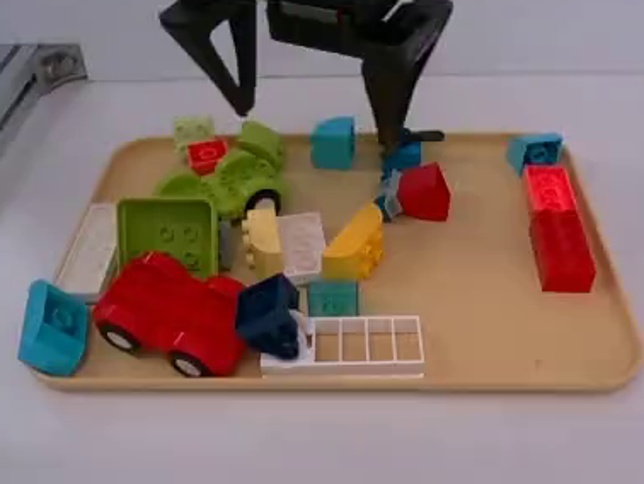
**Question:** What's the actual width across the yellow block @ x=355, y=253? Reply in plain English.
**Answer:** That'd be about 0.035 m.

